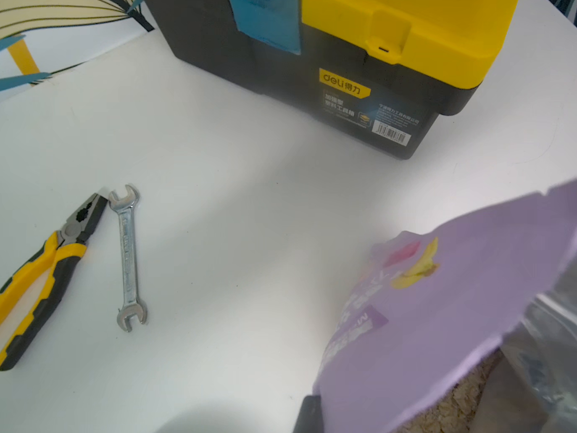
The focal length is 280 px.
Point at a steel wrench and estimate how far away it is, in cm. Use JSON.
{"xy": [128, 256], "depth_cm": 30.1}
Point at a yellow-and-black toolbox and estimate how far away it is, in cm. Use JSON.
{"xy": [346, 60], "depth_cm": 24.1}
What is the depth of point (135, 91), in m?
0.359
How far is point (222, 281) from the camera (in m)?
0.302
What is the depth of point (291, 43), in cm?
24.5
